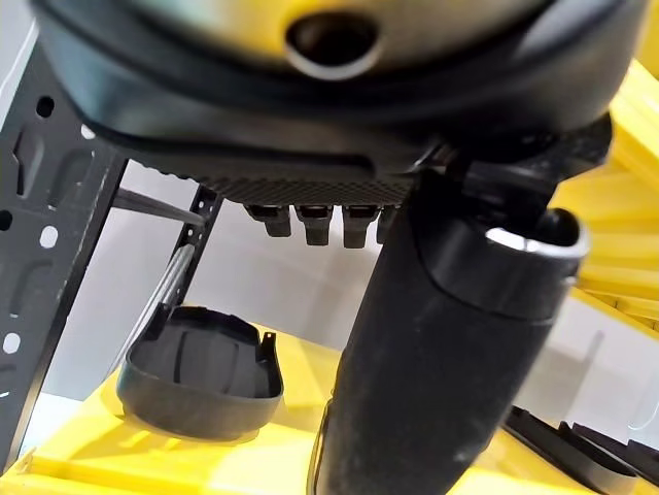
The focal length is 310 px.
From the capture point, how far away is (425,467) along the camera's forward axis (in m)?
0.068

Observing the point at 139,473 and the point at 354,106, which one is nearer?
the point at 354,106

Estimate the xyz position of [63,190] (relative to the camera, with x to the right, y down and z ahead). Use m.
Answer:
(-0.166, -0.042, 0.183)

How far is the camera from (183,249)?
1.868 feet

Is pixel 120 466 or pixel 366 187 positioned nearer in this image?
pixel 366 187

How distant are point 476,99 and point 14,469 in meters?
0.266

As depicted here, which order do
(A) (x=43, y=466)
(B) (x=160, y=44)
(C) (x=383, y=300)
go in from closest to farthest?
(B) (x=160, y=44) < (C) (x=383, y=300) < (A) (x=43, y=466)

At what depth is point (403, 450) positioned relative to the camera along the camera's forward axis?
0.068 meters

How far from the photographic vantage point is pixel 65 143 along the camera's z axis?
181 mm

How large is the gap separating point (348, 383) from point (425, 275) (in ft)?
0.107

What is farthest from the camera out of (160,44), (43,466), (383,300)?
(43,466)

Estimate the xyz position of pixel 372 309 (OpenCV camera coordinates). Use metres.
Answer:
(0.006, 0.011, 0.069)

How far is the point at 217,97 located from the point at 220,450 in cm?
24.0

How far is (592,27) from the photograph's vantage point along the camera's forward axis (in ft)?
0.132

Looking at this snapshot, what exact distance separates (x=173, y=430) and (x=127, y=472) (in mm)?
35

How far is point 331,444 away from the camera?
0.080 meters

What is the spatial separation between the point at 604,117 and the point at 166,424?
26.4 centimetres

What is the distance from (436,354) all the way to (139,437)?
22.3 centimetres

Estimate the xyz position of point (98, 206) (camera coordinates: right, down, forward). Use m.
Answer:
(-0.151, -0.033, 0.190)

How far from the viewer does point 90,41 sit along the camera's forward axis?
4.0cm

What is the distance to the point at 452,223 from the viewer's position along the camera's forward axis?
0.056 m

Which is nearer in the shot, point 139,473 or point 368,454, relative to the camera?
point 368,454

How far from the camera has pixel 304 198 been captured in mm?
90
